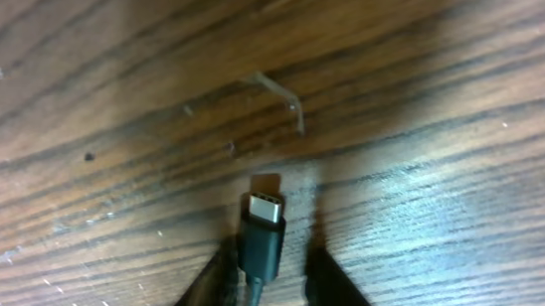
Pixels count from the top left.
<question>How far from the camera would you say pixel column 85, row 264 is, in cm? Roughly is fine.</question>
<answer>It's roughly 11 cm from the lens.</answer>
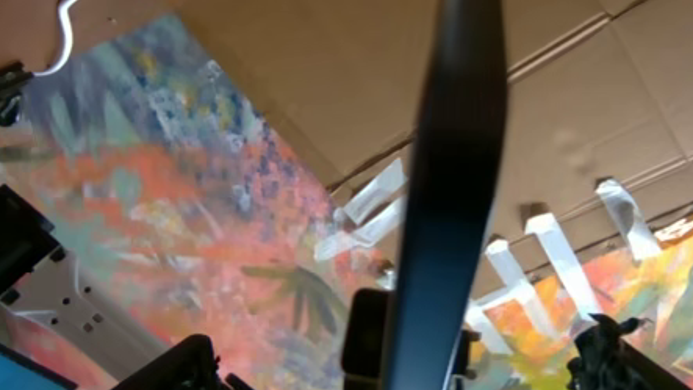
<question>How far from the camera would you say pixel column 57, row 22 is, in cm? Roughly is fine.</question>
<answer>It's roughly 52 cm from the lens.</answer>
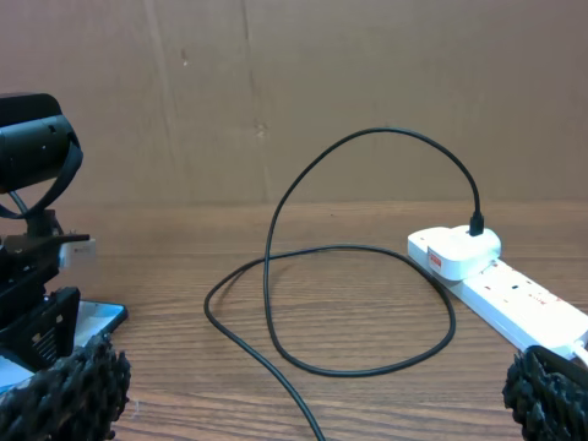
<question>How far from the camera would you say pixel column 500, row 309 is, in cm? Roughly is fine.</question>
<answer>It's roughly 33 cm from the lens.</answer>
